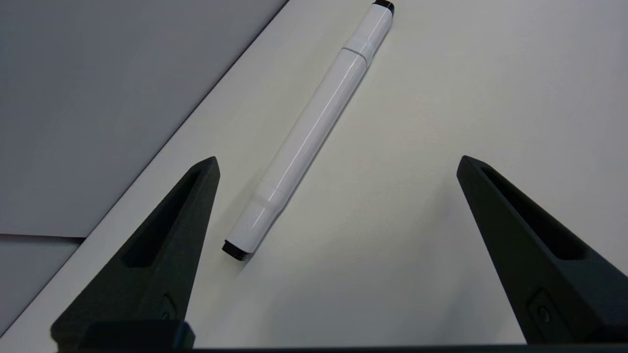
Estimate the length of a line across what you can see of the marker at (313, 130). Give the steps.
True span ~ 1.8 cm
Edges: (297, 120), (326, 138)
Apparent span = sqrt((326 - 297)**2 + (138 - 120)**2) = 34 px
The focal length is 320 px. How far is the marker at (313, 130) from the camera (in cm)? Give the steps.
Distance from the camera = focal length * true span / apparent span = 320 * 1.8 / 34 = 16.9 cm
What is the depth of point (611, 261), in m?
0.144
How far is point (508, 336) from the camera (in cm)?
14.2
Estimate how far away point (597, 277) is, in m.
0.068
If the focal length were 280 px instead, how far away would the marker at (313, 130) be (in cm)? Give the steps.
Distance from the camera = focal length * true span / apparent span = 280 * 1.8 / 34 = 14.8 cm
